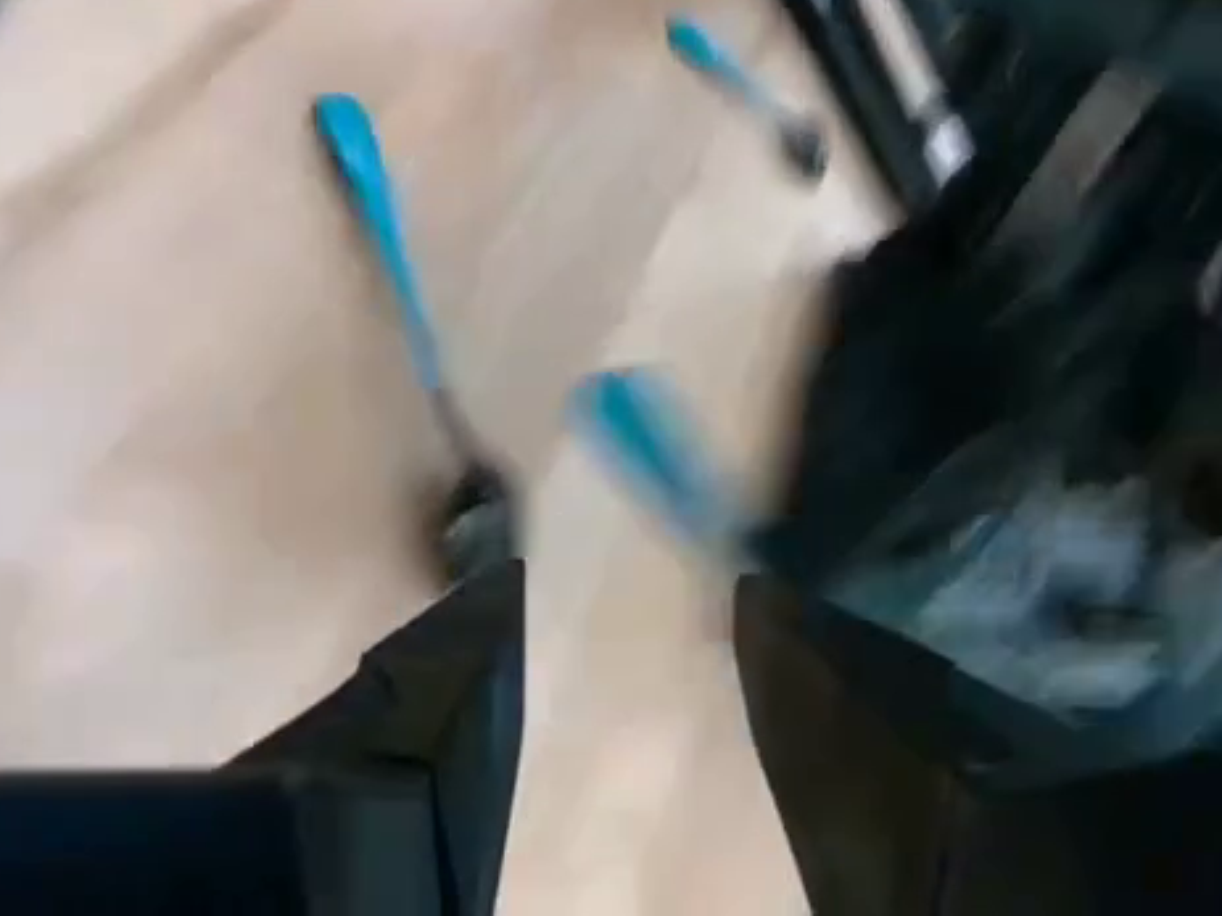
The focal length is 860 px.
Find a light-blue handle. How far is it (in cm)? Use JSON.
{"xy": [341, 114], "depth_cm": 29.2}
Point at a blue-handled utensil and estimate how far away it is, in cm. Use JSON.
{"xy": [803, 141], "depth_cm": 54.3}
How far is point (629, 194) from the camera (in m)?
0.409
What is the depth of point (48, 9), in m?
0.233
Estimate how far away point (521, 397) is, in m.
0.345
